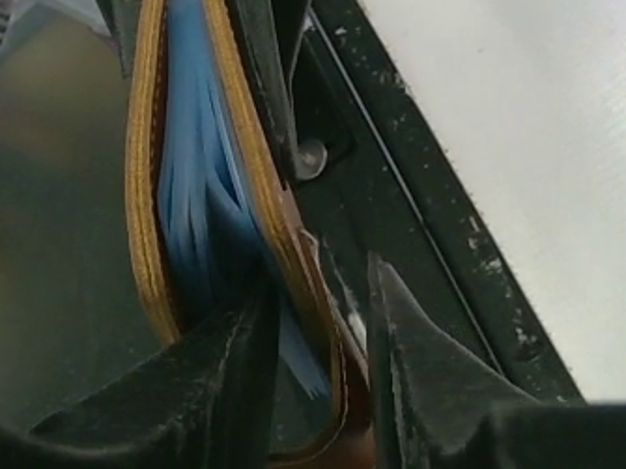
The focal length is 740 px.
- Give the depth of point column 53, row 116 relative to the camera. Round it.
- about 26 in
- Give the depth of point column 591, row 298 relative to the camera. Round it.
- about 16 in
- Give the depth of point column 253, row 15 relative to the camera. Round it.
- about 5 in
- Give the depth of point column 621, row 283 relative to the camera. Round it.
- about 15 in
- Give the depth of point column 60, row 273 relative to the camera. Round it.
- about 24 in
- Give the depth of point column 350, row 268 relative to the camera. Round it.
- about 19 in
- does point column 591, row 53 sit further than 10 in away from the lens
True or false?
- true
